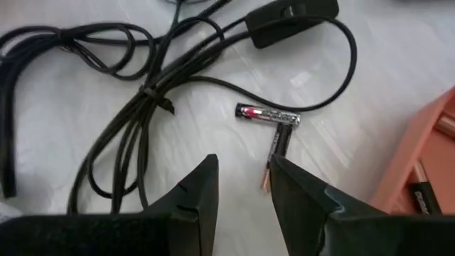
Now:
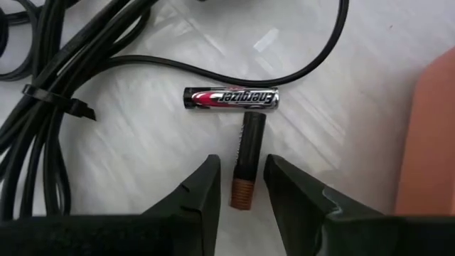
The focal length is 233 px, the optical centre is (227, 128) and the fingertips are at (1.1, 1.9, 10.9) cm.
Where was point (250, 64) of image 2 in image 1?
[283, 94]
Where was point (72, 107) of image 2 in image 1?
[164, 103]
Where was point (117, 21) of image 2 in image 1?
[202, 54]
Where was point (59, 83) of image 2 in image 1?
[161, 86]
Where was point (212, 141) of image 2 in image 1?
[250, 142]
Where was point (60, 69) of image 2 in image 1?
[163, 78]
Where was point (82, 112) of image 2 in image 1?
[168, 107]
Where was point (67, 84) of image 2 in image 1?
[165, 87]
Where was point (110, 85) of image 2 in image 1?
[187, 94]
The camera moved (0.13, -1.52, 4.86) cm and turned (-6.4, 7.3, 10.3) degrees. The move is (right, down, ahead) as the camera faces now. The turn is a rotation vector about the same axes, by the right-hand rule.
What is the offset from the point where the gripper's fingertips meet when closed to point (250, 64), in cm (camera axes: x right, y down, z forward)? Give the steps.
Match in image 1: (283, 94)
Lens distortion: small
Corrected for the turn = (283, 94) rotated by (6.4, -7.3, -10.3) degrees = (244, 61)
Shift in x = 244 - 250 = -6 px, too small to triangulate
Estimated depth ≈ 11.3 cm
Right of the camera = (x - centre x) * depth / focal length = (250 - 227) * 11.3 / 233 = 1.1 cm
Down from the camera = (y - centre y) * depth / focal length = (64 - 128) * 11.3 / 233 = -3.1 cm
From the fingertips = (right, down, depth) - fingertips = (1.1, -3.1, 11.3) - (1.1, 1.9, 10.9) = (0.0, -5.0, 0.4) cm
If I closed now, would that point be between the fingertips? no
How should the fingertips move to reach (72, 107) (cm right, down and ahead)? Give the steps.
Match in image 1: (164, 103)
Lens distortion: small
Corrected for the turn = (164, 103) rotated by (6.4, -7.3, -10.3) degrees = (123, 90)
Shift in x = 123 - 72 = 51 px
Pixels from centre = 123 - 227 = -104 px
Depth = (focal length * move right - pixels from centre * move ahead) / shift = (233 * 0.13 - (-104) * 4.86) / 51 = (30.29 - (-505.44)) / 51 = 535.73 / 51 = 10.5 cm
Right of the camera = (x - centre x) * depth / focal length = (72 - 227) * 10.5 / 233 = -7.0 cm
Down from the camera = (y - centre y) * depth / focal length = (107 - 128) * 10.5 / 233 = -0.9 cm
From the fingertips = (right, down, depth) - fingertips = (-7.0, -0.9, 10.5) - (1.1, 1.9, 10.9) = (-8.1, -2.8, -0.4) cm
If I closed now, would that point be between the fingertips? no
